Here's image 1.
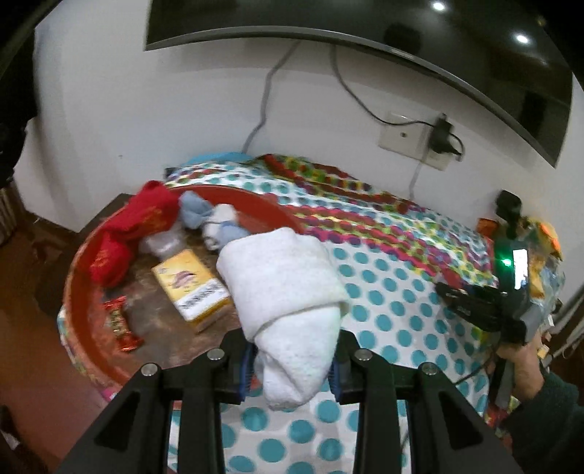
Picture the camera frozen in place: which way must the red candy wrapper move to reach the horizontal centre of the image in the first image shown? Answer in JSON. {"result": "right"}
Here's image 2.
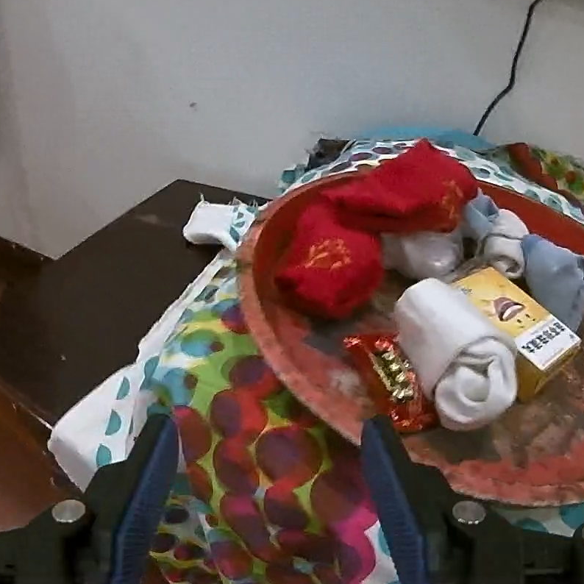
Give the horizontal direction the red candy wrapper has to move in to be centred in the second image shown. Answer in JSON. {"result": "left"}
